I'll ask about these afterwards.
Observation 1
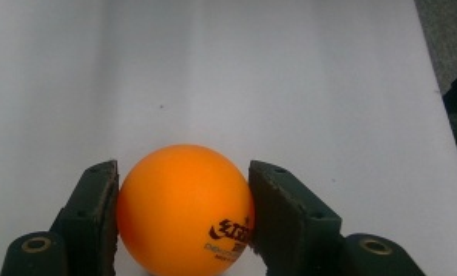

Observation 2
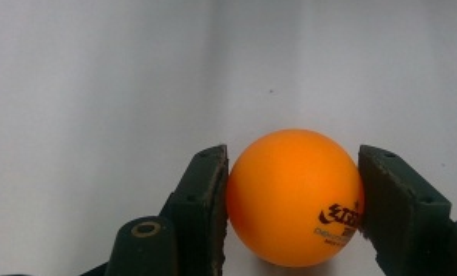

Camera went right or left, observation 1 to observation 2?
left
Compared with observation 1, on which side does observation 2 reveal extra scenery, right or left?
left
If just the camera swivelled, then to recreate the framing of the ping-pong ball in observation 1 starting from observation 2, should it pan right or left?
right
